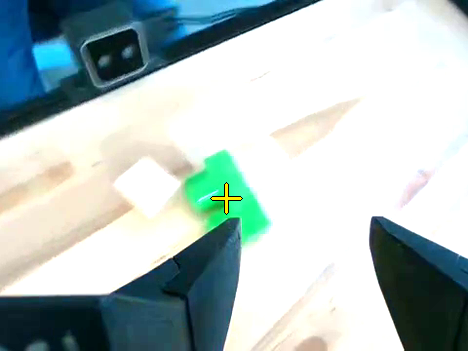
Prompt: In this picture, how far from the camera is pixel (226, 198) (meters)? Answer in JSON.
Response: {"answer_m": 0.216}

